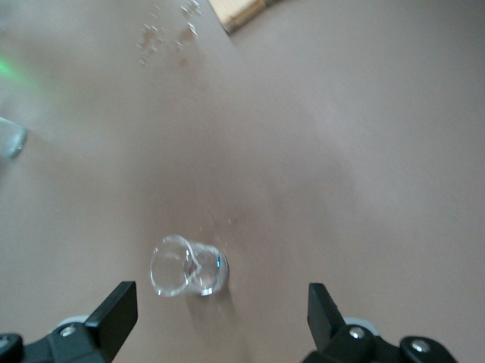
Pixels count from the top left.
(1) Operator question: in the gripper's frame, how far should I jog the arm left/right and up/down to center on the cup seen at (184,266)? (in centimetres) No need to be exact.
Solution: Shift 5 cm left and 4 cm down.
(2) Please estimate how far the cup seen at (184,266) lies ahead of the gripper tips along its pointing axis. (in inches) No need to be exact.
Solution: It's 6 in.
